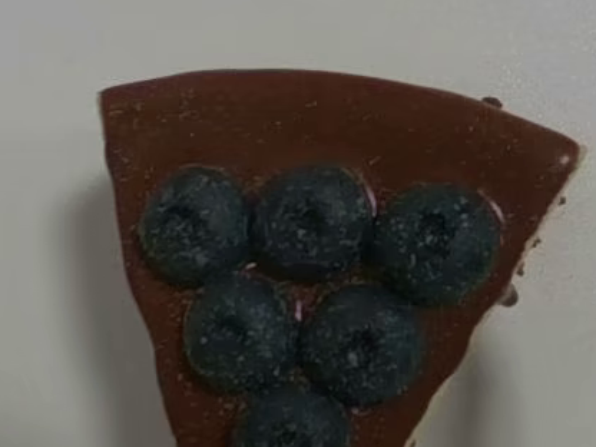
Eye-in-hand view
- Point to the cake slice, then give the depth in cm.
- (311,330), 13.1cm
